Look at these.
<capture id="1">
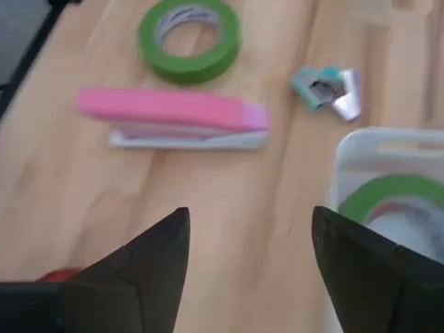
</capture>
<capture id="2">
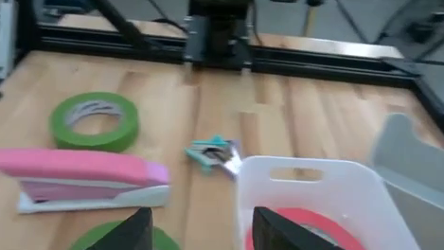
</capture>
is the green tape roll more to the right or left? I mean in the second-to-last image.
right

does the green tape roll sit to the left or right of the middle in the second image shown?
left

